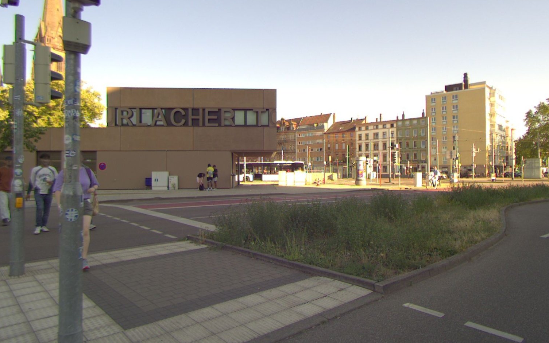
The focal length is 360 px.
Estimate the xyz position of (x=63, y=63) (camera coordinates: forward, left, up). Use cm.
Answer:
(282, 162, 80)

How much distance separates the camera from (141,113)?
32.4 metres

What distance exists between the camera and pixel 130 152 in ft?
91.0

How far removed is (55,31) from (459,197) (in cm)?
1395

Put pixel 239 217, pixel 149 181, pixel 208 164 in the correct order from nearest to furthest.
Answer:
pixel 239 217
pixel 208 164
pixel 149 181

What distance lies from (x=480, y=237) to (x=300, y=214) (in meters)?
3.62

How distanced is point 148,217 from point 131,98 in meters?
19.7

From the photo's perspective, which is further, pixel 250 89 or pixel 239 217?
pixel 250 89

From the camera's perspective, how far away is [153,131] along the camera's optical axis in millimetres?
27823

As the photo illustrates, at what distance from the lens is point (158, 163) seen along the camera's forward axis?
2783 cm

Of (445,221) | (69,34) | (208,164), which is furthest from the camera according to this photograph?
(208,164)

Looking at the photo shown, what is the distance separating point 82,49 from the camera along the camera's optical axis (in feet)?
9.13

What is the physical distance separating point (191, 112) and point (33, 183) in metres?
20.1

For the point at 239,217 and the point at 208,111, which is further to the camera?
the point at 208,111

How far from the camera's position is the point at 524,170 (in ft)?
248

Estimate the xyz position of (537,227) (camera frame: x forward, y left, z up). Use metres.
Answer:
(8.94, -6.72, -1.38)

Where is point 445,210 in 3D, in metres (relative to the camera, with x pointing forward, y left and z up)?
(11.00, -5.35, -1.17)

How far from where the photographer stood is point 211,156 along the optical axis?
91.7 ft

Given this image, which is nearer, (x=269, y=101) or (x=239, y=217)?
(x=239, y=217)

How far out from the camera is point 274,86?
28181 millimetres

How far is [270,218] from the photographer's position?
710cm

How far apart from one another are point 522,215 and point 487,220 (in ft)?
11.4

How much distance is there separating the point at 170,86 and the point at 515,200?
77.3 feet
